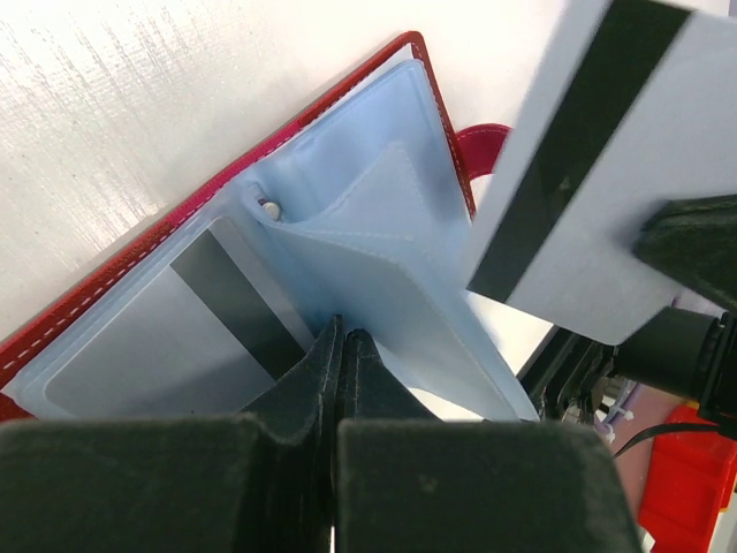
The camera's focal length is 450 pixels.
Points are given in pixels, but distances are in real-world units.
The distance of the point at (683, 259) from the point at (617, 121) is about thirty-four millimetres.
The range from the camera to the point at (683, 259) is ninety-six millimetres.
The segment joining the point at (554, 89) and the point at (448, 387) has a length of eighty-one millimetres.
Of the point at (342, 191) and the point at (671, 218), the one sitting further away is the point at (342, 191).
